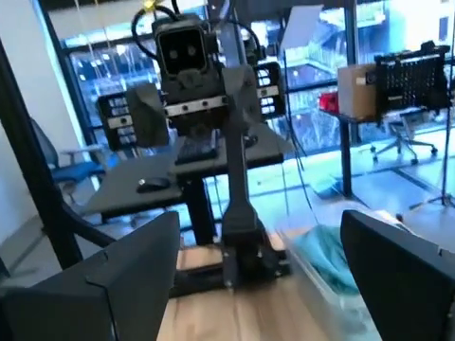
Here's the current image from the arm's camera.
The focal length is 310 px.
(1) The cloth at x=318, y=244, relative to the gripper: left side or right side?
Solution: Right, as far as I can tell.
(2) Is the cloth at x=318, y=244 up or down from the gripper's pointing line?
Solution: It's down.
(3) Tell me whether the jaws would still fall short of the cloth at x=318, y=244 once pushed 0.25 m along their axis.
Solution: yes
